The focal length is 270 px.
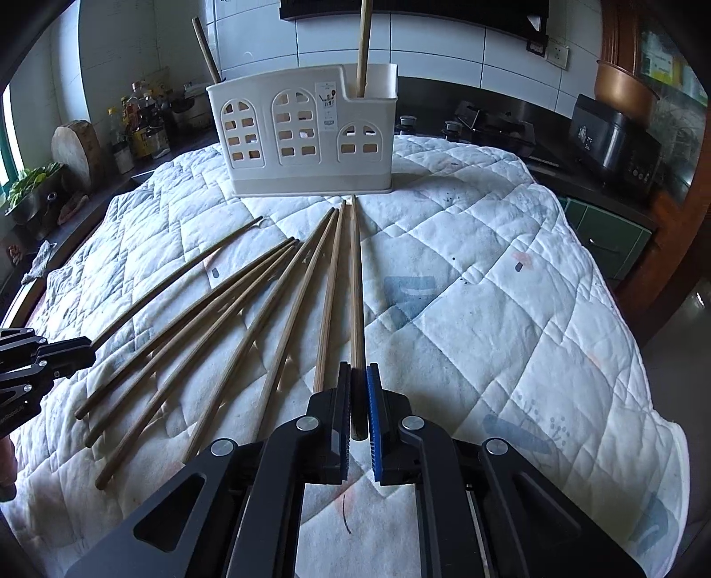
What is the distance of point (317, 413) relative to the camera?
0.288 ft

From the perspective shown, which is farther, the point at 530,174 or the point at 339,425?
the point at 530,174

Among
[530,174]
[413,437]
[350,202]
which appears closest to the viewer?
[413,437]

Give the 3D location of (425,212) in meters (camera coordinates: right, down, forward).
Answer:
(0.070, -0.089, 0.254)

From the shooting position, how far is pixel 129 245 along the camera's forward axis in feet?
0.815

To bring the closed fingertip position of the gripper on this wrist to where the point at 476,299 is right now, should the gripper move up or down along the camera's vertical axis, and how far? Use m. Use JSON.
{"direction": "up", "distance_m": 0.039}

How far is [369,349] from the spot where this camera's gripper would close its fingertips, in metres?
0.033

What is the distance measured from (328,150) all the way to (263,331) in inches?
7.46

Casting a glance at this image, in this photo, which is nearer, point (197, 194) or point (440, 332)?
point (440, 332)

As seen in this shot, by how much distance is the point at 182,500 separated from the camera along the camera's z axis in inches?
1.81

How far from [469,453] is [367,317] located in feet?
0.380

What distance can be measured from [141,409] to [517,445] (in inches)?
8.97

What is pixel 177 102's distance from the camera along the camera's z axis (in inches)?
22.42

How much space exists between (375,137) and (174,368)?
262 millimetres

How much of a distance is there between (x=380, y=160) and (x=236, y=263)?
0.173 metres

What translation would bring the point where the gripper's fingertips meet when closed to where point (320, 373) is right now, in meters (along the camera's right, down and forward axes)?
(-0.020, 0.003, 0.019)

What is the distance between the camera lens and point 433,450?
0.065 metres

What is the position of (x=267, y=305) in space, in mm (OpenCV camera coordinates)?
(-58, 2, 177)

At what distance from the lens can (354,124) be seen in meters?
0.222

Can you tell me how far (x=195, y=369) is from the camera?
0.489ft

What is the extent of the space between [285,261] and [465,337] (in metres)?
0.143

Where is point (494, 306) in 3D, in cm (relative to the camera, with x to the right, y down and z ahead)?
(10.0, 0.3, 17.8)

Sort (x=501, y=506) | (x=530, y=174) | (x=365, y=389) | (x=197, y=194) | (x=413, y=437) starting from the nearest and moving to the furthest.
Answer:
(x=501, y=506), (x=413, y=437), (x=365, y=389), (x=197, y=194), (x=530, y=174)

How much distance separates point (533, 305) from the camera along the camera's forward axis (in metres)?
0.177

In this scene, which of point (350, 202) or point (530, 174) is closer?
point (350, 202)

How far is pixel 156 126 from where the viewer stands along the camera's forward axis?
54.0 cm

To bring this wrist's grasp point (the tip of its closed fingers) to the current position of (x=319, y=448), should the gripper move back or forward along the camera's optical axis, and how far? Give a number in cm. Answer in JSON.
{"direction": "back", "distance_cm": 5.7}
